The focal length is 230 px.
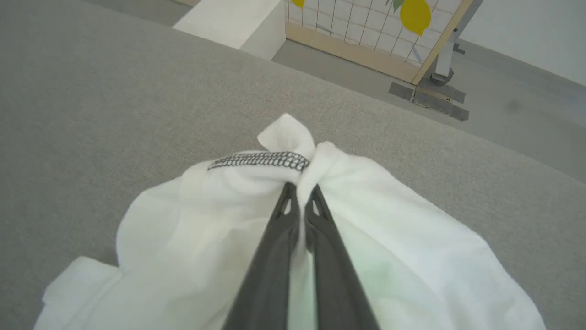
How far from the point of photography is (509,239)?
0.607ft

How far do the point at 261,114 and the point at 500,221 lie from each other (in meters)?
0.242

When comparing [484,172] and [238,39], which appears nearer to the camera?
[484,172]

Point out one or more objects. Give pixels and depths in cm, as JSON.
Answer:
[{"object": "white rigid box", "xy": [238, 23], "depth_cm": 62.4}]

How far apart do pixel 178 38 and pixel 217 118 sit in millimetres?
148

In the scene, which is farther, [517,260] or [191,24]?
[191,24]

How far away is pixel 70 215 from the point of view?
0.184 metres

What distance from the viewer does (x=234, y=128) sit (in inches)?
8.72

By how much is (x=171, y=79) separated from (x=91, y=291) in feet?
0.689

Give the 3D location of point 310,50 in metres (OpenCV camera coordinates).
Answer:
(0.067, -0.408, 0.796)

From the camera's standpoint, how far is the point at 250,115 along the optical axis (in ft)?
0.755

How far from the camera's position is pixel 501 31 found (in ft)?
2.032

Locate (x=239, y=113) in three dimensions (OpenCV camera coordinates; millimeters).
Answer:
(-53, -52, 231)

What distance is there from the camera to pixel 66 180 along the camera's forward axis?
19.7cm

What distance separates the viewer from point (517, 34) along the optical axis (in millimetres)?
603

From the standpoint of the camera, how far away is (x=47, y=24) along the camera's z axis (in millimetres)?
299

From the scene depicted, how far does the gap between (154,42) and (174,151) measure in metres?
0.173

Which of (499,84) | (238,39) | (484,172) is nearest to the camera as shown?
(484,172)
